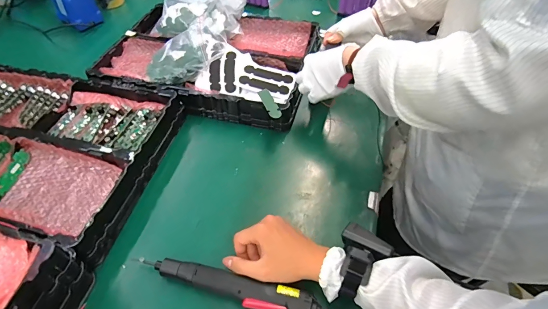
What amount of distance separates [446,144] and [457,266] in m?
0.29

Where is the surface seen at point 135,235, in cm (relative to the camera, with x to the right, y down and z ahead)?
(-22.2, 13.1, 50.5)

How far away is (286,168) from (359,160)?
0.13 meters

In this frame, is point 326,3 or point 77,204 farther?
point 326,3

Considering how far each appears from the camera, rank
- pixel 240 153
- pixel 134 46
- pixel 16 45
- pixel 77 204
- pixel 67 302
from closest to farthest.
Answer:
pixel 67 302, pixel 77 204, pixel 240 153, pixel 134 46, pixel 16 45

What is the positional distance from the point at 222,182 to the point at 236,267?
184mm

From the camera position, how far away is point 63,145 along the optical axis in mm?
551

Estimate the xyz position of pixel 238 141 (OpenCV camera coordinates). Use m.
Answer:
(-0.072, -0.024, 0.637)

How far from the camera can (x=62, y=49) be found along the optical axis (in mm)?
880

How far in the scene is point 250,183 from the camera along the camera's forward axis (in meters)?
0.58

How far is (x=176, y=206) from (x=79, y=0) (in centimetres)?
70.9

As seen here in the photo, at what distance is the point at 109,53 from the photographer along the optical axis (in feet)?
2.45

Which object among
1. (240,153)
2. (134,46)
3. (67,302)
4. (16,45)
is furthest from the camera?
(16,45)

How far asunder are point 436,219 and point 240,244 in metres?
0.40

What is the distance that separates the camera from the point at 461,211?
0.56 metres

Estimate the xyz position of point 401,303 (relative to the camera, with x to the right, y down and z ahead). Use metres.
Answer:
(0.146, 0.171, 0.379)

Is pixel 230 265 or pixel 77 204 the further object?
pixel 77 204

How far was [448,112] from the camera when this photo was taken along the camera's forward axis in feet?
1.35

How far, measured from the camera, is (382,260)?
1.386 feet

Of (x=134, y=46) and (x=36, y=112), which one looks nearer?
(x=36, y=112)

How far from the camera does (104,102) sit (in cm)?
63.9

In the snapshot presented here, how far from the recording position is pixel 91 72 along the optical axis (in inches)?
27.17

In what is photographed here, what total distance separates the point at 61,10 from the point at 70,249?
77.5cm
